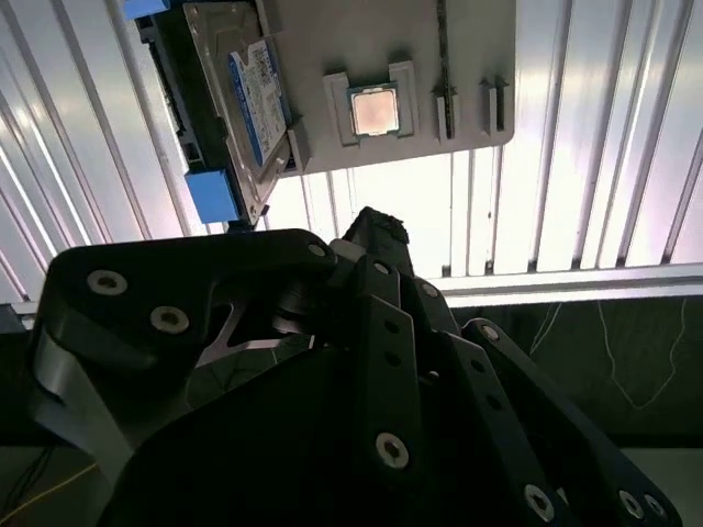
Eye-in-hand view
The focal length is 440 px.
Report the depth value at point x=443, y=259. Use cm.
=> The picture puts point x=443, y=259 at a depth of 40.9 cm.
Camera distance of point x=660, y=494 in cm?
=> Point x=660, y=494 has a depth from the camera of 8.6 cm.
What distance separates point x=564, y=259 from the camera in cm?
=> Relative to the camera, point x=564, y=259 sits at a depth of 40.1 cm.
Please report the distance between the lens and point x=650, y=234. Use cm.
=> The camera sees point x=650, y=234 at a depth of 38.3 cm.
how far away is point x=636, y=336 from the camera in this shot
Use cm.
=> The depth of point x=636, y=336 is 148.3 cm.
